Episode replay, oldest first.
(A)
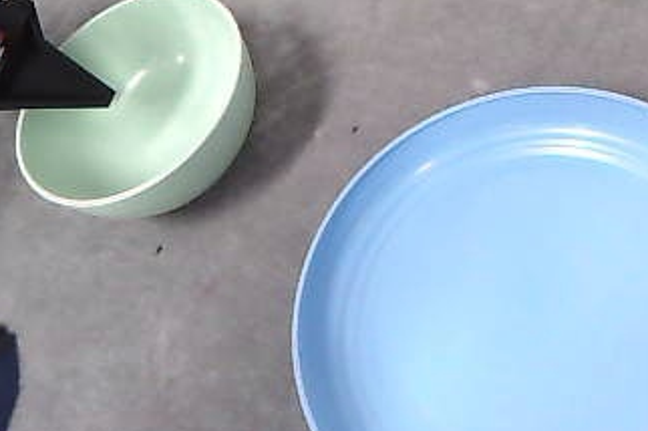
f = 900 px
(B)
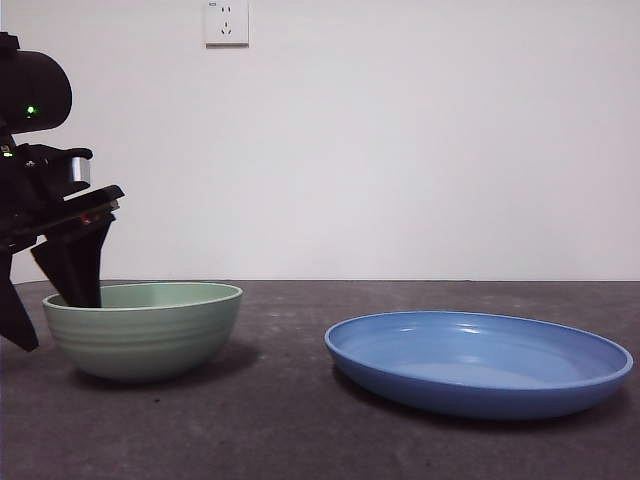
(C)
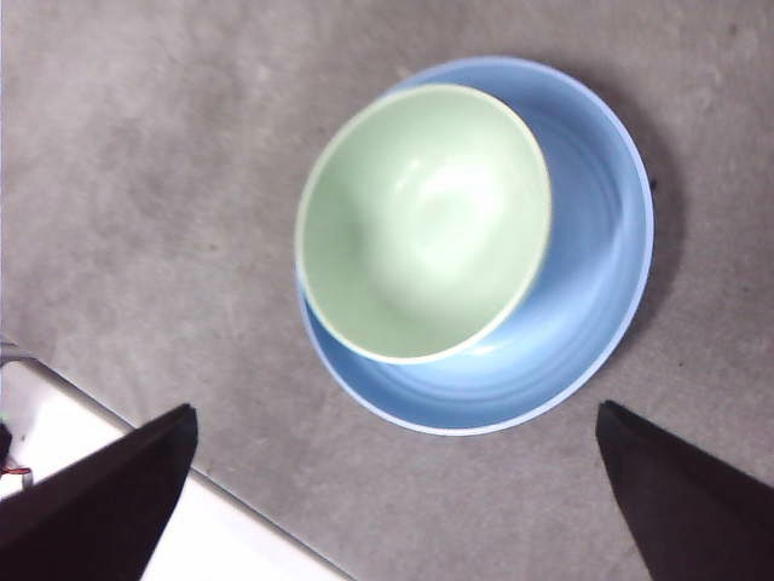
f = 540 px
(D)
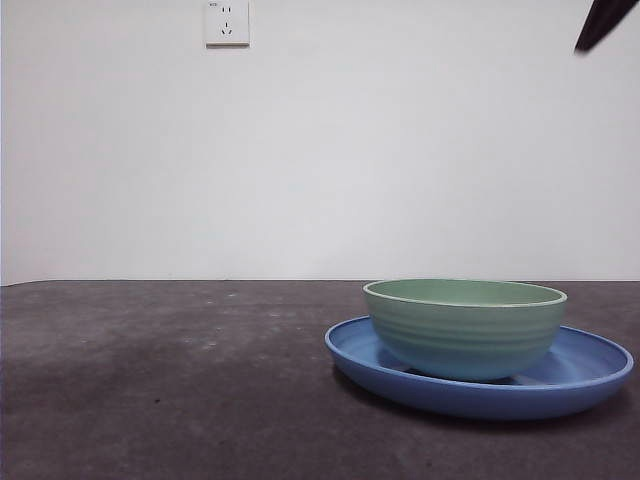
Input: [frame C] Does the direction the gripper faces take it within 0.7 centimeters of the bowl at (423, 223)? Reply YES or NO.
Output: NO
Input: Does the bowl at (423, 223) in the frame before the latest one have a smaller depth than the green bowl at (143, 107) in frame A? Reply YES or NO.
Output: YES
